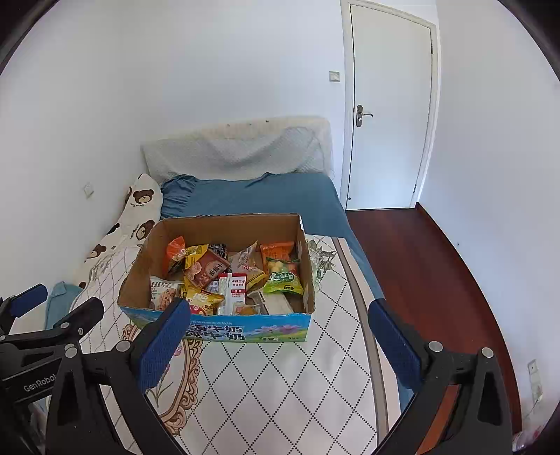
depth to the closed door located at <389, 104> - 1349 millimetres
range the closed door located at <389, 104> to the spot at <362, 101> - 245 millimetres
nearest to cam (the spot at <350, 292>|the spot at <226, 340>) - the spot at <226, 340>
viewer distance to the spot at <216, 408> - 258 millimetres
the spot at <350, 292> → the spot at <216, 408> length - 337 millimetres
